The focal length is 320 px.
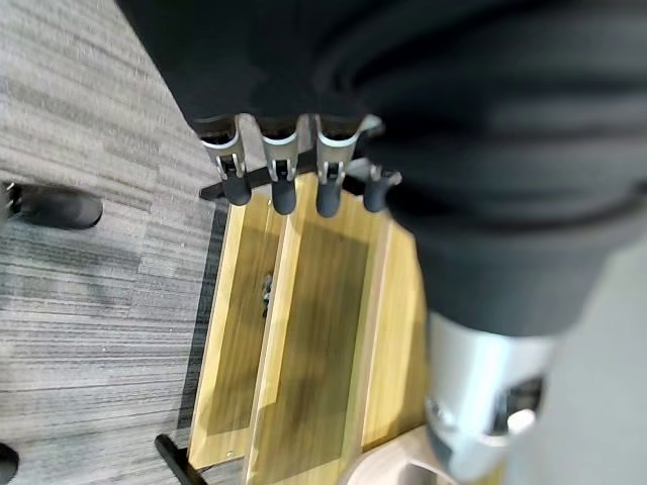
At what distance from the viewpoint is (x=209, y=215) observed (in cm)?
71.9

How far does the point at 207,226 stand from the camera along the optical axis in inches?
28.17

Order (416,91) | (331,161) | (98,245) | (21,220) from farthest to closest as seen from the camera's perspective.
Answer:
(98,245) > (21,220) > (331,161) > (416,91)

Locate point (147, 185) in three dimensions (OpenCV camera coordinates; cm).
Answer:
(-35.9, -15.0, 62.5)

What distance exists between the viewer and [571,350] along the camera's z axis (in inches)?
16.13

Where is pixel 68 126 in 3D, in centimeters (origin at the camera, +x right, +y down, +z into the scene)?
(-44.4, -22.9, 53.8)

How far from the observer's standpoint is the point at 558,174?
44mm

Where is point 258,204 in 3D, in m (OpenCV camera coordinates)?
(-0.153, -0.121, 0.674)

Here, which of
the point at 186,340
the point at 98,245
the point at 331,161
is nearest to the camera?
the point at 331,161

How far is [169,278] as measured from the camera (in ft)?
2.171

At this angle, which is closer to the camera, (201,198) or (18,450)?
(18,450)

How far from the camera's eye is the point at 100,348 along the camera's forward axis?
1.909 feet

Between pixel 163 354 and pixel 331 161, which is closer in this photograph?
pixel 331 161

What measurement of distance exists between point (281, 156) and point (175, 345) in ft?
2.131

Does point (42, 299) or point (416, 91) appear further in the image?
point (42, 299)

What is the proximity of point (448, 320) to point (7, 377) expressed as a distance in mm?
703

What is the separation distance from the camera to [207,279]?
28.35 inches

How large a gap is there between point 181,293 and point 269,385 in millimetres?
319

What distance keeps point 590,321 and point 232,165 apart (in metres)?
0.467

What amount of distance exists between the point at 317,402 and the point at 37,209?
53.4cm

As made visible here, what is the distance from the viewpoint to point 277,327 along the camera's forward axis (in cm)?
49.7

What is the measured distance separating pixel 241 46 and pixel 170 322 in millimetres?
703

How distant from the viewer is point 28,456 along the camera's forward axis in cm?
50.9
